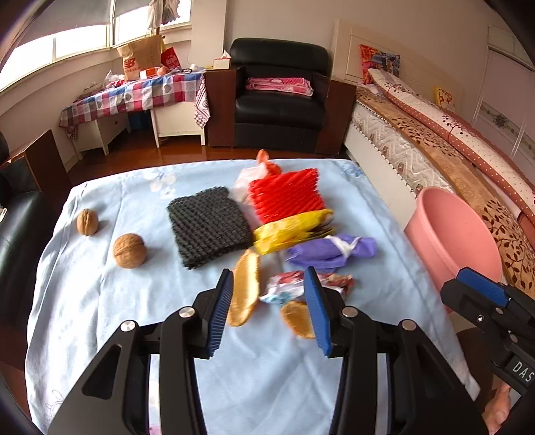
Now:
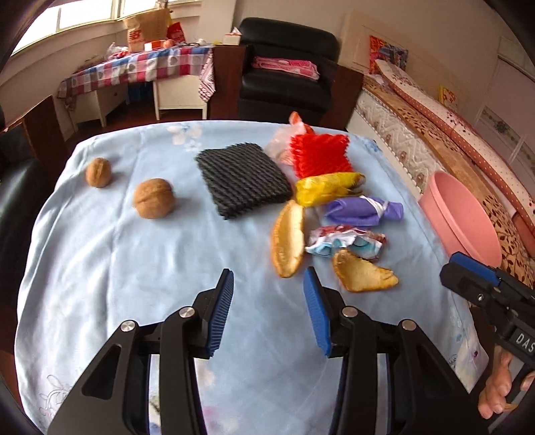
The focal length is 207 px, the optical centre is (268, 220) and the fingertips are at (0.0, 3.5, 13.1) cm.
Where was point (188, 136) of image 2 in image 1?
[163, 183]
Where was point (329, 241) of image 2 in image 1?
[277, 294]
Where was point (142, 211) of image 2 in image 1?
[120, 263]
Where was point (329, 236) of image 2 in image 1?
[280, 287]
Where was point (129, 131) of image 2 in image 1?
[112, 180]
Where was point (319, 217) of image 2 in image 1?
[281, 261]
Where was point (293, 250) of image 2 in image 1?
[248, 299]
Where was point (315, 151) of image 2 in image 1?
[275, 194]
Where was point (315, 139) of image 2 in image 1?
[275, 182]
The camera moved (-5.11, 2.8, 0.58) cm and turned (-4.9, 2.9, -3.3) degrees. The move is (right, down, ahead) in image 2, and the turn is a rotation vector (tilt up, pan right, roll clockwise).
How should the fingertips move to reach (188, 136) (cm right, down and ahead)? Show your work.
Match in image 1: (163, 183)
Lens distortion: too large to triangulate
Estimated depth: about 24.0 cm
Right of the camera: about -10.5 cm
Down from the camera: about -11.0 cm
Offset = (right, down, depth) - fingertips = (-10.5, -11.0, 24.0) - (0.0, 3.5, 13.1) = (-10.5, -14.5, 10.9) cm
Between the fingers? no
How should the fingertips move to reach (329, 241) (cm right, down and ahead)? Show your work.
Match in image 1: (277, 294)
Lens distortion: small
Corrected for the turn = (277, 294) rotated by (4.9, -2.9, 3.3) degrees = (263, 275)
Shift in x = 263 - 329 = -66 px
Pixels from centre = 263 - 268 = -5 px
Depth = (focal length * move right - pixels from centre * move ahead) / shift = (207 * (-5.11) - (-5) * 0.58) / (-66) = (-1057.77 - (-2.9)) / (-66) = -1054.87 / (-66) = 16.0 cm
Right of the camera: about 4.9 cm
Down from the camera: about 1.7 cm
Offset = (right, down, depth) - fingertips = (4.9, 1.7, 16.0) - (0.0, 3.5, 13.1) = (4.9, -1.8, 2.9) cm
Between the fingers? no
